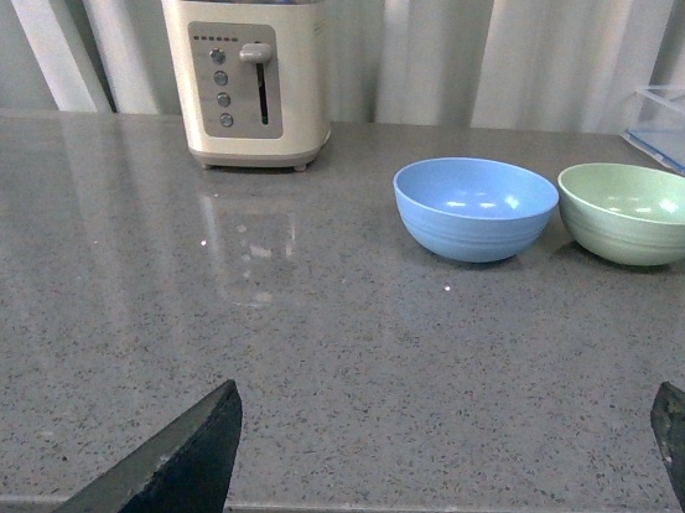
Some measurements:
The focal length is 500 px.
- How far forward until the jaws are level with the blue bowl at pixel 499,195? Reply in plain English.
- The gripper's remaining advance to be level with the blue bowl at pixel 499,195 is 36.5 cm.
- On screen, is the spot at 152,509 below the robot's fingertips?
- Yes.
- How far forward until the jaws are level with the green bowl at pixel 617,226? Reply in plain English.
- The gripper's remaining advance to be level with the green bowl at pixel 617,226 is 27.2 cm.
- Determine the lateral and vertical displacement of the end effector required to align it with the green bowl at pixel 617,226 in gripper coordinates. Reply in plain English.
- Aligning the claw with the green bowl at pixel 617,226 in the tool frame takes 15.9 cm right and 7.1 cm down.
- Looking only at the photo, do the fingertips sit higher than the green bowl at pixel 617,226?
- No.
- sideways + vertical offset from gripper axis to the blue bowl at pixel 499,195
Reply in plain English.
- To center the blue bowl at pixel 499,195 on the tool axis, the gripper moves 8.8 cm right and 7.8 cm down.
